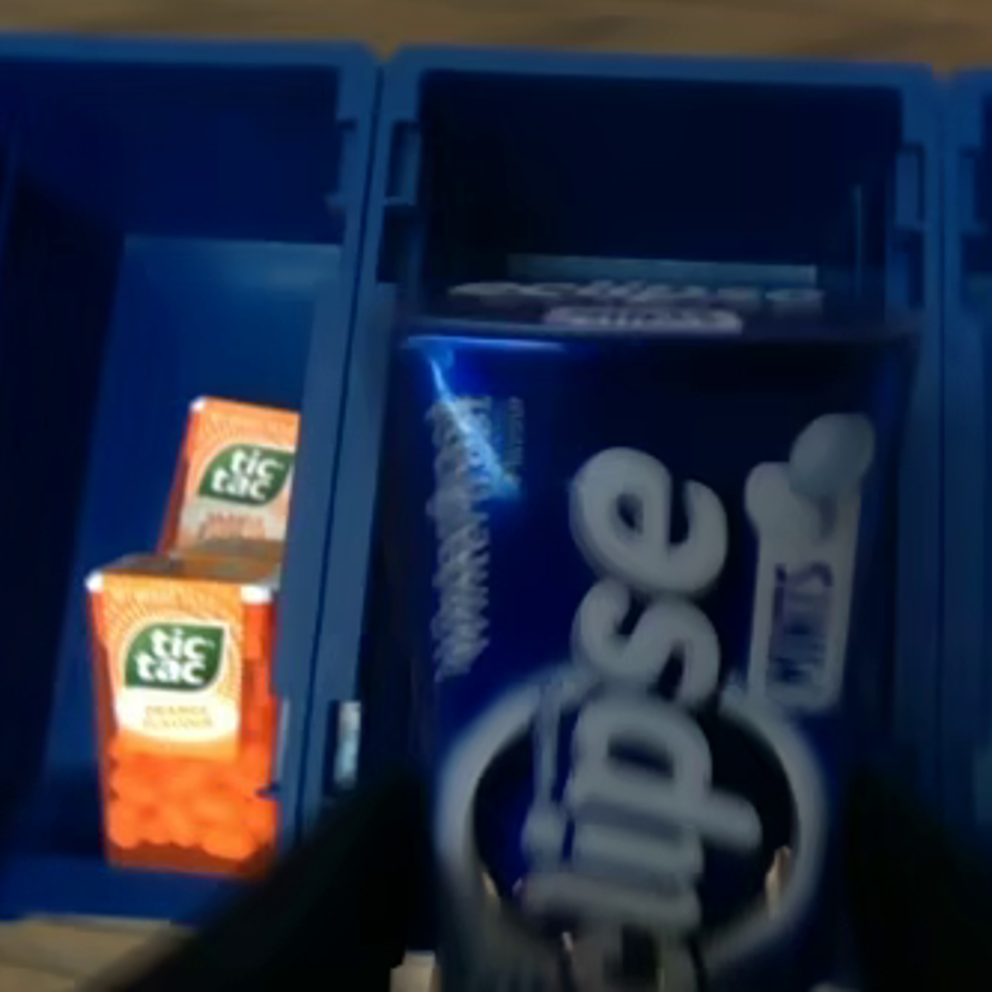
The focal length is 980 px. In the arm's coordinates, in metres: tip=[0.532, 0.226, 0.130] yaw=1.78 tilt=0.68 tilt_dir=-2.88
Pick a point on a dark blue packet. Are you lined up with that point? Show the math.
Dark blue packet: at (647, 576)
Where the gripper would land if lowered straight down: (644, 764)
Offset right in the picture ≈ 0.002 m
Offset up in the picture ≈ 0.017 m
Picture right, in the arm's axes = (cos(yaw), sin(yaw)) = (cos(1.78), sin(1.78)) = (-0.208, 0.978)
Picture up, in the arm's axes = (-sin(yaw), cos(yaw)) = (-0.978, -0.208)
Move = offset right × picture right + offset up × picture up = 0.002 × (-0.208, 0.978) + 0.017 × (-0.978, -0.208) = (-0.017, -0.002) m
Target = tip + move = (0.532, 0.226) + (-0.017, -0.002) = (0.515, 0.224) m
Distance to move = √((-0.017)² + (-0.002)²) = 0.017 m
Lined up (within 0.02 m)? 0.017 < 0.02, so yes
